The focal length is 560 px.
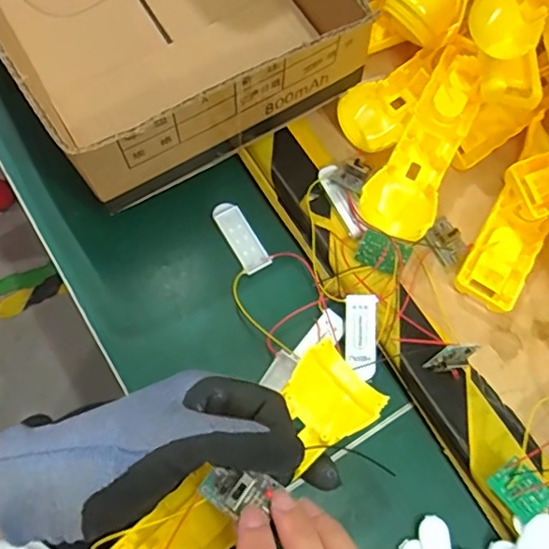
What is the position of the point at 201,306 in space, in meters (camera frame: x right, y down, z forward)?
(-0.051, 0.023, 0.390)

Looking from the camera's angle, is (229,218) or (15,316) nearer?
(229,218)

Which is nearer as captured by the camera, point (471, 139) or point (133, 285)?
point (133, 285)

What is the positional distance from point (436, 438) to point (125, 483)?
0.219 meters

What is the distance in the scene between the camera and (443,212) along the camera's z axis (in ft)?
1.394

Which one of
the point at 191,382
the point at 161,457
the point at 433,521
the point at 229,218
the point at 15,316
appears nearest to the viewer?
the point at 161,457

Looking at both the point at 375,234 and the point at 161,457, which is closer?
the point at 161,457

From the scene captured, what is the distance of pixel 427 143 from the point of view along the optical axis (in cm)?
40.3

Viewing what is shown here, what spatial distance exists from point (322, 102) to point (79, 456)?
29.3 cm

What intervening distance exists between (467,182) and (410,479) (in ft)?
0.748

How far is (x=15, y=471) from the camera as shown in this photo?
0.248 meters

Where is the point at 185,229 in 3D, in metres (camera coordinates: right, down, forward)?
(-0.066, -0.033, 0.408)

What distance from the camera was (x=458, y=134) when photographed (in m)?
0.406

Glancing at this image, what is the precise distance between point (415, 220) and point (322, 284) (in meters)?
0.078

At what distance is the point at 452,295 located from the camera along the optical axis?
399 millimetres

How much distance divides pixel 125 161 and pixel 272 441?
18.4 centimetres

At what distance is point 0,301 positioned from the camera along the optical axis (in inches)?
43.95

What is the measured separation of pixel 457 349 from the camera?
1.159 feet

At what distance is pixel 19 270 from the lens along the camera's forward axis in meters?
1.145

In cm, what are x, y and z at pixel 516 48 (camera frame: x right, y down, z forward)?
(17.0, -15.8, 38.9)

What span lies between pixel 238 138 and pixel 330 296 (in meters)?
0.128

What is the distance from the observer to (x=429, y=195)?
0.391 m

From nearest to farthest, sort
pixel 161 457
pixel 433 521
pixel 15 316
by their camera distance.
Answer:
1. pixel 161 457
2. pixel 433 521
3. pixel 15 316
